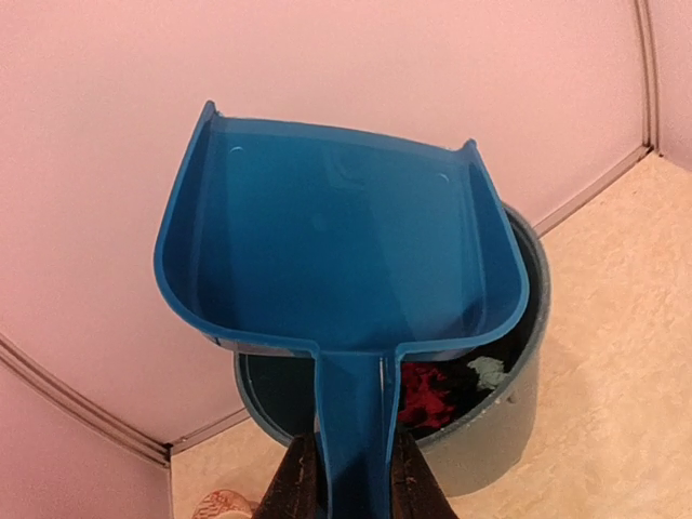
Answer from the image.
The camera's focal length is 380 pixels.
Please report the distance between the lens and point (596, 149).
57.8 centimeters from the camera.
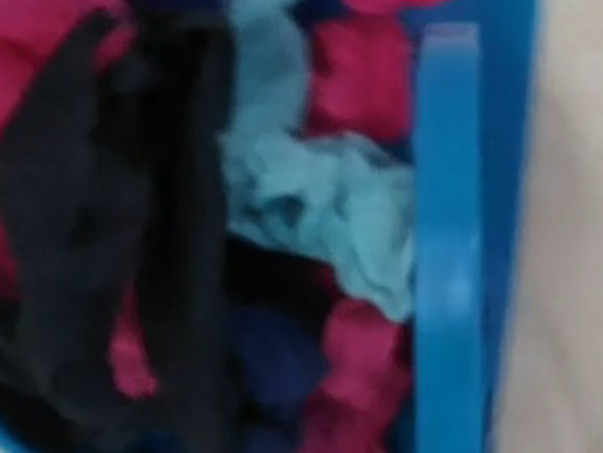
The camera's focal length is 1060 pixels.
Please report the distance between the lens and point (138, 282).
16.3 centimeters from the camera.
